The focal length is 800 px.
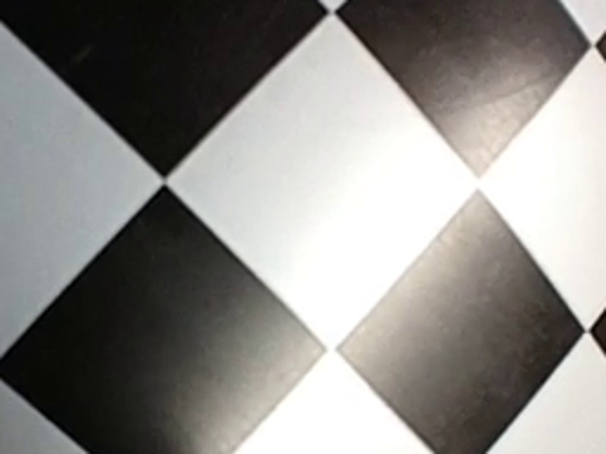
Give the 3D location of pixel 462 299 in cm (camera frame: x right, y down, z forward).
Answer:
(2.3, 1.0, 11.2)

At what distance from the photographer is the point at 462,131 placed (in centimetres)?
11.0

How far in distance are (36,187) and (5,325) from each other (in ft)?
0.056

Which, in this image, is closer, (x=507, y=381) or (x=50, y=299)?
(x=50, y=299)

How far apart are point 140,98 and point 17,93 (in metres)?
0.015

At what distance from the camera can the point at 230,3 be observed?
9.8 cm

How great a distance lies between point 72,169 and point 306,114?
3.0 cm

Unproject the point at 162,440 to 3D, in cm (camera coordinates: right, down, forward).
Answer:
(-1.8, 2.7, 9.8)

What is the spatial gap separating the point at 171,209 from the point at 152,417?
0.026m

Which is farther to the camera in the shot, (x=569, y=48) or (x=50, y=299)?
(x=569, y=48)

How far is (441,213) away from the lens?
11.0cm

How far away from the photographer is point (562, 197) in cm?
11.7

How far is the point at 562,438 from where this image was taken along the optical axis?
121mm

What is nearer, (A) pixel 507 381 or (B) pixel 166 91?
(B) pixel 166 91

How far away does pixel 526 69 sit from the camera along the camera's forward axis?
0.114 meters

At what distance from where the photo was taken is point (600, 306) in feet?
0.399

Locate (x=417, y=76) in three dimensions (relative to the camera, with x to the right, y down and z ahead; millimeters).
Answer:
(16, -21, 107)

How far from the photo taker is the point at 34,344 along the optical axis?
0.091m

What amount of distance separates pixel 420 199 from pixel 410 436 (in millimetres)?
33

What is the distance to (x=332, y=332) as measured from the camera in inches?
4.13

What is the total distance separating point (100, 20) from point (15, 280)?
0.109ft
